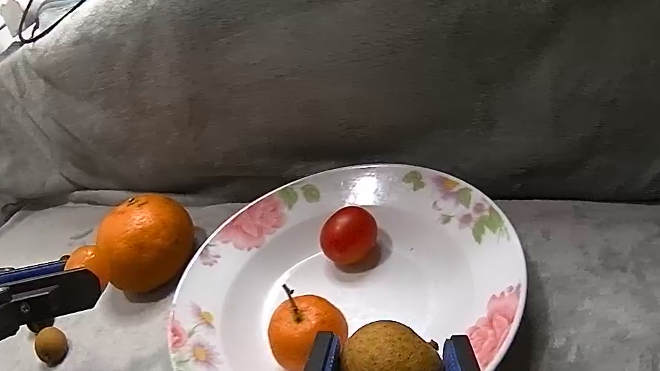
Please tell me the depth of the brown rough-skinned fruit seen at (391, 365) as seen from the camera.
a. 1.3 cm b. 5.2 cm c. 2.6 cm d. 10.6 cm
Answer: d. 10.6 cm
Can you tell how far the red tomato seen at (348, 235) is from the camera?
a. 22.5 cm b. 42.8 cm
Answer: a. 22.5 cm
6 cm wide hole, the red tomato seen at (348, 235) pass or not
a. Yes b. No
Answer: a. Yes
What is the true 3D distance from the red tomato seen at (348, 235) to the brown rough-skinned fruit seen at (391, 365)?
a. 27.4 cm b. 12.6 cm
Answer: b. 12.6 cm
